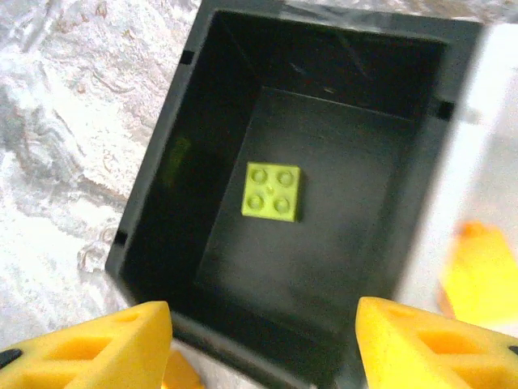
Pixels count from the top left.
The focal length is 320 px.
hey, in this photo is the orange-yellow brick at (x=477, y=267) on the left or right side of the black bin at (x=162, y=203)? -> right
Would the gripper's fingertips pass the black bin at (x=162, y=203) on a forward move of 12 centimeters? -> Yes
On the screen, to get to the white bin at (x=494, y=105), which vertical direction does the orange-yellow brick at (x=477, y=267) need to take? -> up
Horizontal direction for moving the white bin at (x=494, y=105) to the black bin at (x=162, y=203)? (left/right) -> left
is the black bin at (x=162, y=203) down or up from the orange-yellow brick at (x=477, y=267) in the photo? one word answer -> up
